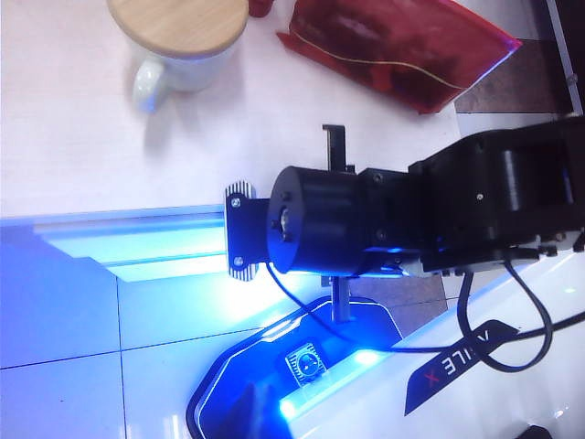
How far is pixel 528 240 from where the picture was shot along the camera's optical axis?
0.173m

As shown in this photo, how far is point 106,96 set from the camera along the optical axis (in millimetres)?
362

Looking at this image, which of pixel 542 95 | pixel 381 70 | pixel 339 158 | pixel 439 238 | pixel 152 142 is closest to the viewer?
pixel 439 238

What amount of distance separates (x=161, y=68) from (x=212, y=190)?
10.8cm

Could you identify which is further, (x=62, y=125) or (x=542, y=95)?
(x=542, y=95)

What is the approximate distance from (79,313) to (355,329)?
0.699 metres

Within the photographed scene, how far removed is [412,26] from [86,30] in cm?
29.2

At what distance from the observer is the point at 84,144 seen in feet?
1.145

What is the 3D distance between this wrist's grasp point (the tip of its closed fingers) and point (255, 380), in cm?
97.5

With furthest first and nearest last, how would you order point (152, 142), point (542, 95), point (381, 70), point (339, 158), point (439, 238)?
point (542, 95)
point (381, 70)
point (152, 142)
point (339, 158)
point (439, 238)

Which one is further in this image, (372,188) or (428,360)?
(428,360)

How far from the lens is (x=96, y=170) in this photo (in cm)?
34.7

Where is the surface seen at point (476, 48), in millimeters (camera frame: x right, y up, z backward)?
(161, 158, -382)

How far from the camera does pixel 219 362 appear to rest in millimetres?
1040

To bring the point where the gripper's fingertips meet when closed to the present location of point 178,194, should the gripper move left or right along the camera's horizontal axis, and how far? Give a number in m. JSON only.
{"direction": "left", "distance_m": 0.097}

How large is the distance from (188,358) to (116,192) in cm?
81.5

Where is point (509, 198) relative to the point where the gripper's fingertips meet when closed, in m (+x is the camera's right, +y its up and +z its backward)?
(0.097, 0.047, -0.080)

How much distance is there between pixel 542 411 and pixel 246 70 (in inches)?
17.65

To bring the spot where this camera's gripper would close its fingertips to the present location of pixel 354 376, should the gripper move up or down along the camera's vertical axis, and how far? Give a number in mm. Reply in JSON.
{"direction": "down", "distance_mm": 101}

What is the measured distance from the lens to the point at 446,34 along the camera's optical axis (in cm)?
37.9

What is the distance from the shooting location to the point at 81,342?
1.008 metres

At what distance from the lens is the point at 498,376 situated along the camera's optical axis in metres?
0.408

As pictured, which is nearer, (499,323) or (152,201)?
(152,201)

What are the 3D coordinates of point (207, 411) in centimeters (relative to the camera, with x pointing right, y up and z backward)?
(-21.6, -44.4, -97.3)

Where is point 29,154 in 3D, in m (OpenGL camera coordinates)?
(-0.218, 0.054, -0.336)

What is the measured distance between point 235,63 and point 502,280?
1.166 feet

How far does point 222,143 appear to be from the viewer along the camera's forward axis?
383mm
